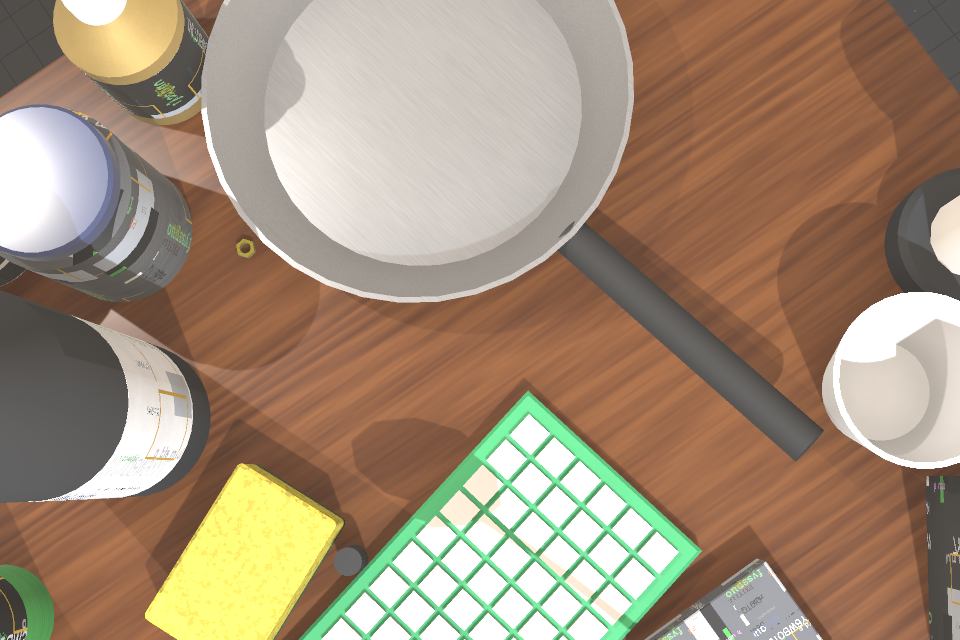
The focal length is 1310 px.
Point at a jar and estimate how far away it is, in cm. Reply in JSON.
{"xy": [87, 206], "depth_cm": 62.2}
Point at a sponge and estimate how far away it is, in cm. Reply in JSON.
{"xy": [246, 561], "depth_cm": 70.1}
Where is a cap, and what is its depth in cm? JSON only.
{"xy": [350, 560], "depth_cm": 71.1}
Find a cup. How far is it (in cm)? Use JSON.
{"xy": [900, 380], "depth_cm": 73.5}
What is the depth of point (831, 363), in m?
0.68
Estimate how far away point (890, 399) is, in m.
0.73
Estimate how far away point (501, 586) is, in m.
0.72
